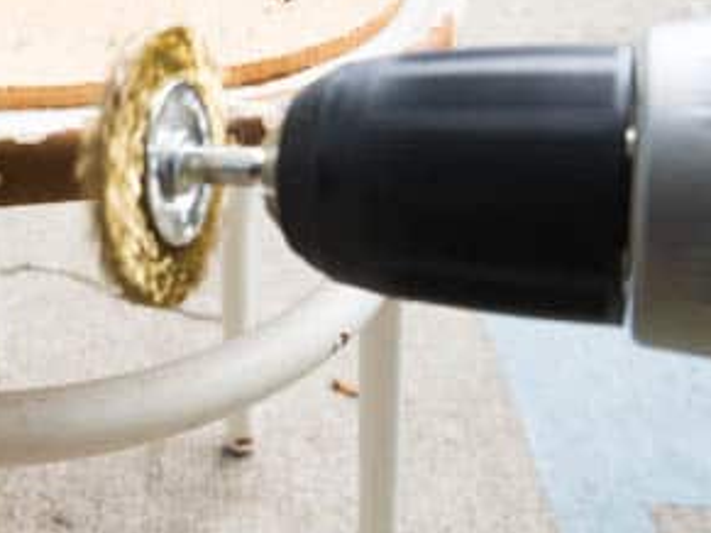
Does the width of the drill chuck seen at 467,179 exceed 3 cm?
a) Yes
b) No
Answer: a
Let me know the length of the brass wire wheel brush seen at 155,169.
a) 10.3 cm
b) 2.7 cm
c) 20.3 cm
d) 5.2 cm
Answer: d
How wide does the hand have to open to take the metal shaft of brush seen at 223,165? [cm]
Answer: 0.7 cm
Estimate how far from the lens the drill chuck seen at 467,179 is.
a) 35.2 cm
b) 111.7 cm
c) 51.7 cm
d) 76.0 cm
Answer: a
